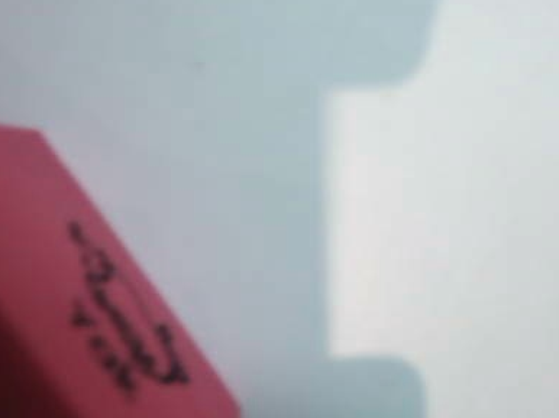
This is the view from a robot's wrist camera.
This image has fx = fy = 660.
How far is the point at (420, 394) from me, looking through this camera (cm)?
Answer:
10.3 cm.
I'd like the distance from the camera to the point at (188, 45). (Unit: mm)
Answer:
96 mm.
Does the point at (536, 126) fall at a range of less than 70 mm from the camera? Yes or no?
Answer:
No.
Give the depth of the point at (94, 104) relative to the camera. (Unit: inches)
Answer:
3.7 in.
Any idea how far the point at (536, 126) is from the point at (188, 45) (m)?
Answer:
0.054 m.
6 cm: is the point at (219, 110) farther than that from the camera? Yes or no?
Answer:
Yes.
